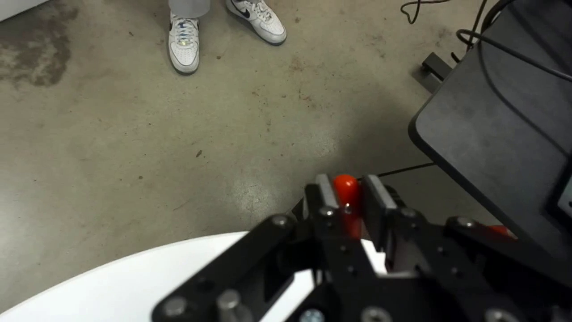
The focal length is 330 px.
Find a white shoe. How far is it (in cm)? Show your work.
Location: (183, 31)
Edges: (183, 18), (183, 74)
Span in pixels = 74 - 18 = 56 px
True span ~ 20.8 cm
Depth = focal length * true span / span in pixels = 330 * 20.8 / 56 = 122.6 cm
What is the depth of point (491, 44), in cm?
39.7
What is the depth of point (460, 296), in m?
0.079
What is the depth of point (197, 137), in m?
1.165
